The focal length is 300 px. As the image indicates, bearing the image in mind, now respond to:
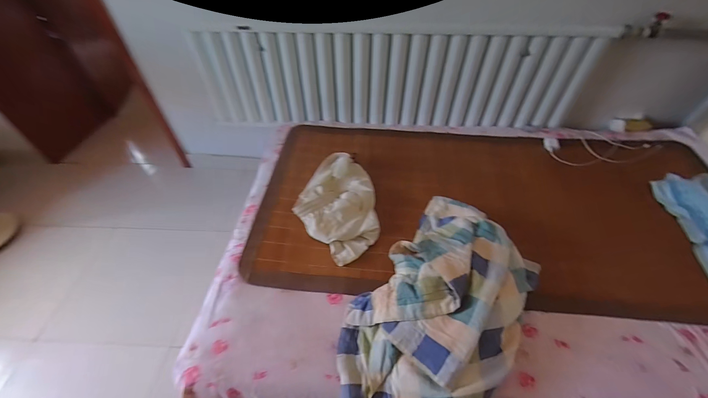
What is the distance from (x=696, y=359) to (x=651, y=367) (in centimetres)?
13.9

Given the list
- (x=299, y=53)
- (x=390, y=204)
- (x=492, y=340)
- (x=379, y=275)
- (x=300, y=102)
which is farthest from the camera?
(x=300, y=102)

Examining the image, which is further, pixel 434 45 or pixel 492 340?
pixel 434 45

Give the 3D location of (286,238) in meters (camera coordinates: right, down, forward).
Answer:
(-0.232, 0.138, 1.054)

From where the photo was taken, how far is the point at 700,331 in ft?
2.834

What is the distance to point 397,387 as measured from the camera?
764 mm

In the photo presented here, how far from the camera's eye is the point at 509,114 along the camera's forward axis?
1.496 metres

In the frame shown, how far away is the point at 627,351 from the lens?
808 mm

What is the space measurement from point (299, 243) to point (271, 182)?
31.1cm

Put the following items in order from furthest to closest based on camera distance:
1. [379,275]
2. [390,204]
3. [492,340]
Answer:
1. [390,204]
2. [379,275]
3. [492,340]

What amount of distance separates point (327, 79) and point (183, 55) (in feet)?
2.102

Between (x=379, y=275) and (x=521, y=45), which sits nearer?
(x=379, y=275)

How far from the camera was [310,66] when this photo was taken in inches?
53.80

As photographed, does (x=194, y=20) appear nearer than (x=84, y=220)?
Yes

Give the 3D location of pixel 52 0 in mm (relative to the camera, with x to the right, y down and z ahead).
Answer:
(-1682, -1110, 1698)

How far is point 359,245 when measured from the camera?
1.035 meters

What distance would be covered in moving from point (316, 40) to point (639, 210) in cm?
146.0

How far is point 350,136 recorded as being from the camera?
1426mm

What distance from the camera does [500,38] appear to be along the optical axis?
49.61 inches

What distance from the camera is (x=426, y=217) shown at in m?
1.132

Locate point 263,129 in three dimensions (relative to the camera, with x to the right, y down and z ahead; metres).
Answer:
(-0.468, -0.359, 1.574)

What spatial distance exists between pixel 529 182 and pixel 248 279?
1145 mm

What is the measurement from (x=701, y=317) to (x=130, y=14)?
229.0 cm
